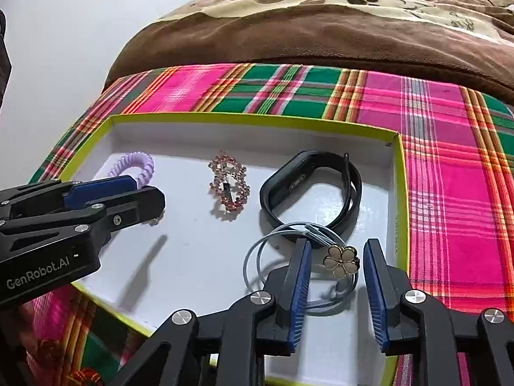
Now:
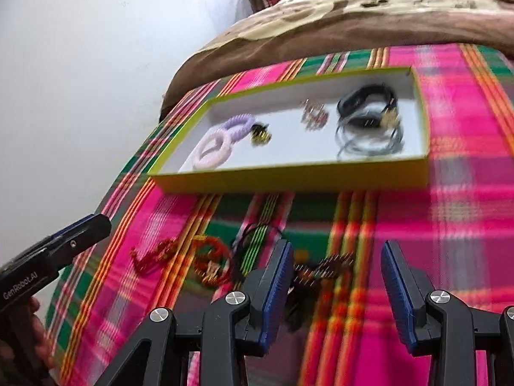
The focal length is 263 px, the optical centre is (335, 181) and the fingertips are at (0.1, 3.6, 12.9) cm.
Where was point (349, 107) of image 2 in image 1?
[282, 192]
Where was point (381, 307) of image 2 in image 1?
out of view
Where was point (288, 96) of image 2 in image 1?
[204, 136]
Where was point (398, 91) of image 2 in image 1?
[365, 174]
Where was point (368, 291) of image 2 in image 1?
out of view
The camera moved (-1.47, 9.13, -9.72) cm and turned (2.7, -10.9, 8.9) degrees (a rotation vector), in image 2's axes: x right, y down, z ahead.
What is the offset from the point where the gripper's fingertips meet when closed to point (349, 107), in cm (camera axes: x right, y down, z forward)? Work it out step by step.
In image 1: (282, 192)
Lens distortion: small
With the camera's turn undone = (282, 192) rotated by (-2.7, 10.9, -8.9) degrees = (336, 208)
Disparity in y = 208 − 107 = 101 px
Pixels from centre = 208 − 181 = 27 px
Depth = (focal length × move down − pixels from centre × move ahead) / disparity = (263 × 9.13 − 27 × (-9.72)) / 101 = (2401.19 − (-262.44)) / 101 = 2663.63 / 101 = 26.4 cm
Right of the camera ≈ 1.5 cm
Down from the camera ≈ -7.6 cm
Offset = (right, down, depth) − fingertips = (1.5, -7.6, 26.4) − (0.1, 3.6, 12.9) = (1.4, -11.2, 13.5) cm
Between the fingers? no
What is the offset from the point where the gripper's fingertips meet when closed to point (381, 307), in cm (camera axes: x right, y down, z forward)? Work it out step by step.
In image 1: out of view, so can't triangulate
Estimated depth ≈ 13.5 cm
Right of the camera ≈ 2.6 cm
Down from the camera ≈ 7.1 cm
Offset = (right, down, depth) − fingertips = (2.6, 7.1, 13.5) − (0.1, 3.6, 12.9) = (2.5, 3.5, 0.6) cm
Between the fingers? no
